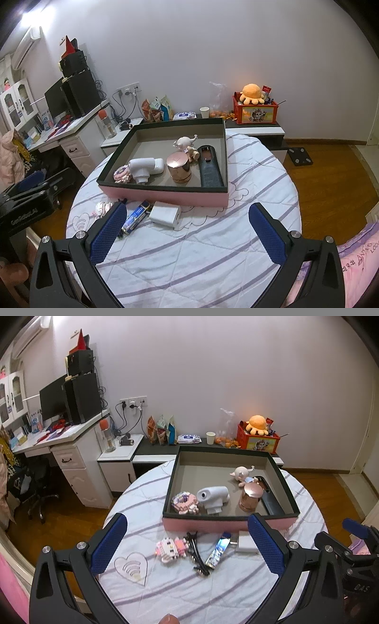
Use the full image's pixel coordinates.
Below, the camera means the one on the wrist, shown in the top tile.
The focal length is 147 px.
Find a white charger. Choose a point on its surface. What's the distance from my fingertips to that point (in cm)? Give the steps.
Where the fingertips would meet: at (187, 202), depth ≈ 12.9 cm
White charger: at (165, 213), depth ≈ 25.2 cm
Ahead = object depth − fingertip depth = 25.2 − 12.9 = 12.3 cm
Right of the fingertips ≈ -3.9 cm
Down from the fingertips ≈ 5.7 cm
Total distance = √(ahead² + right² + down²) = √(12.3² + (-3.9)² + 5.7²) = 14.1 cm
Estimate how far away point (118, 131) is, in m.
1.216
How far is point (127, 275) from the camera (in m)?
0.183
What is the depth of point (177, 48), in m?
0.870
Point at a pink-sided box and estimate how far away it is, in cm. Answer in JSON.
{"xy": [165, 195], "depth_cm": 26.1}
